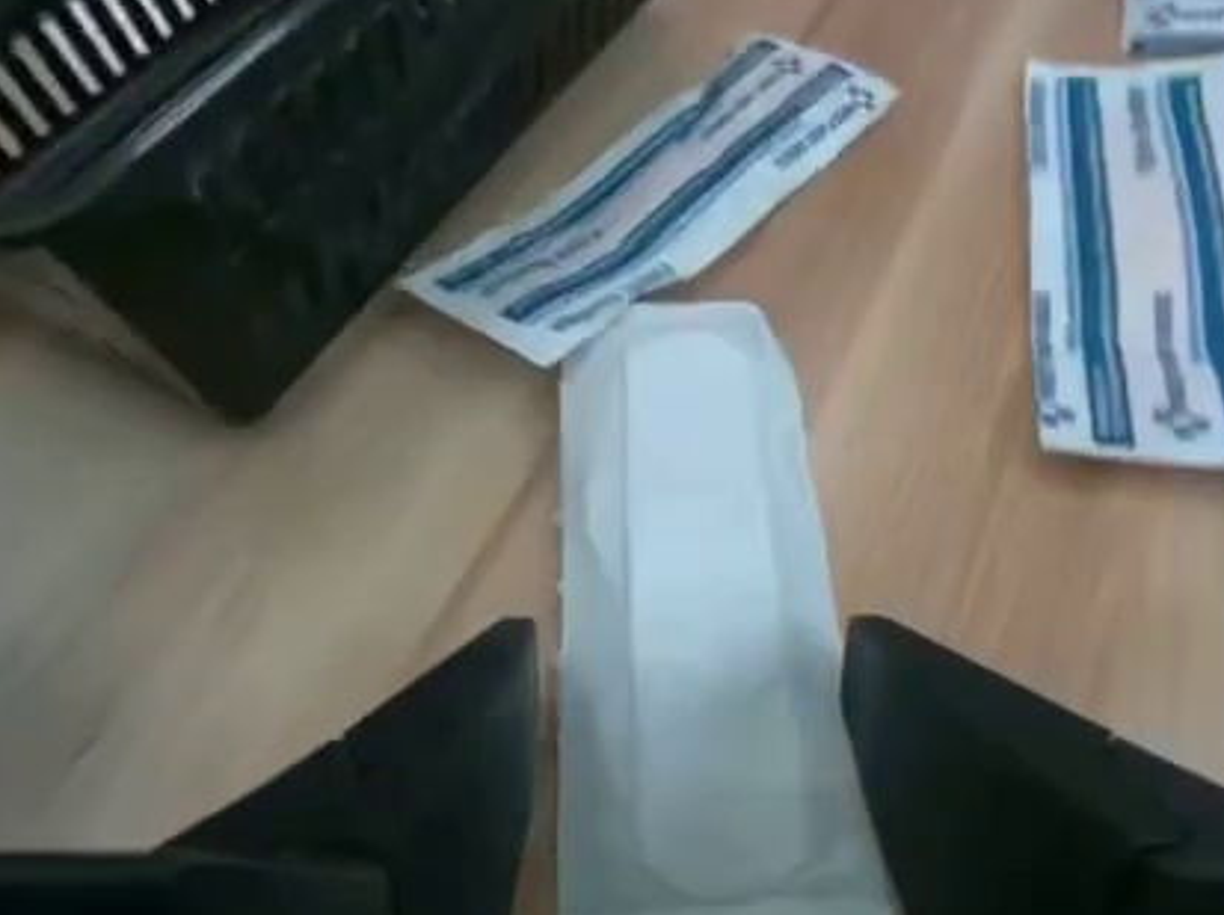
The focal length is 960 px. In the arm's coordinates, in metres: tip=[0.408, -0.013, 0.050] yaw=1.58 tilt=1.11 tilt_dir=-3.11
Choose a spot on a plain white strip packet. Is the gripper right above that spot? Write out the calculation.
Plain white strip packet: at (692, 641)
Where the gripper would land: (698, 699)
Offset right in the image ≈ -0.001 m
Offset up in the image ≈ 0.008 m
Image right, in the arm's axes = (cos(yaw), sin(yaw)) = (cos(1.58), sin(1.58)) = (-0.009, 1.000)
Image up, in the arm's axes = (-sin(yaw), cos(yaw)) = (-1.000, -0.009)
Move = offset right × image right + offset up × image up = -0.001 × (-0.009, 1.000) + 0.008 × (-1.000, -0.009) = (-0.008, -0.001) m
Target = tip + move = (0.408, -0.013) + (-0.008, -0.001) = (0.400, -0.014) m
Length of the move = √((-0.008)² + (-0.001)²) = 0.008 m
Lined up (within 0.02 m)? 0.008 < 0.02, so yes
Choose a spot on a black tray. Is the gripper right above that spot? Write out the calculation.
Black tray: at (297, 137)
Where the gripper would land: (698, 699)
Offset right in the image ≈ -0.050 m
Offset up in the image ≈ 0.059 m
Image right, in the arm's axes = (cos(yaw), sin(yaw)) = (cos(1.58), sin(1.58)) = (-0.009, 1.000)
Image up, in the arm's axes = (-sin(yaw), cos(yaw)) = (-1.000, -0.009)
Move = offset right × image right + offset up × image up = -0.050 × (-0.009, 1.000) + 0.059 × (-1.000, -0.009) = (-0.059, -0.051) m
Target = tip + move = (0.408, -0.013) + (-0.059, -0.051) = (0.349, -0.064) m
Length of the move = √((-0.059)² + (-0.051)²) = 0.078 m
Lined up (within 0.02 m)? 0.078 ≥ 0.02, so no
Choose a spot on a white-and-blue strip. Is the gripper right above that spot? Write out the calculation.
White-and-blue strip: at (665, 179)
Where the gripper would land: (698, 699)
Offset right in the image ≈ -0.001 m
Offset up in the image ≈ 0.094 m
Image right, in the arm's axes = (cos(yaw), sin(yaw)) = (cos(1.58), sin(1.58)) = (-0.009, 1.000)
Image up, in the arm's axes = (-sin(yaw), cos(yaw)) = (-1.000, -0.009)
Move = offset right × image right + offset up × image up = -0.001 × (-0.009, 1.000) + 0.094 × (-1.000, -0.009) = (-0.094, -0.002) m
Target = tip + move = (0.408, -0.013) + (-0.094, -0.002) = (0.314, -0.015) m
Length of the move = √((-0.094)² + (-0.002)²) = 0.094 m
Lined up (within 0.02 m)? 0.094 ≥ 0.02, so no
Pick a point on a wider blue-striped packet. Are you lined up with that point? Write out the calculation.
Wider blue-striped packet: at (1183, 256)
Where the gripper would land: (698, 699)
Offset right in the image ≈ 0.076 m
Offset up in the image ≈ 0.063 m
Image right, in the arm's axes = (cos(yaw), sin(yaw)) = (cos(1.58), sin(1.58)) = (-0.009, 1.000)
Image up, in the arm's axes = (-sin(yaw), cos(yaw)) = (-1.000, -0.009)
Move = offset right × image right + offset up × image up = 0.076 × (-0.009, 1.000) + 0.063 × (-1.000, -0.009) = (-0.064, 0.075) m
Target = tip + move = (0.408, -0.013) + (-0.064, 0.075) = (0.344, 0.062) m
Length of the move = √((-0.064)² + 0.075²) = 0.099 m
Lined up (within 0.02 m)? 0.099 ≥ 0.02, so no
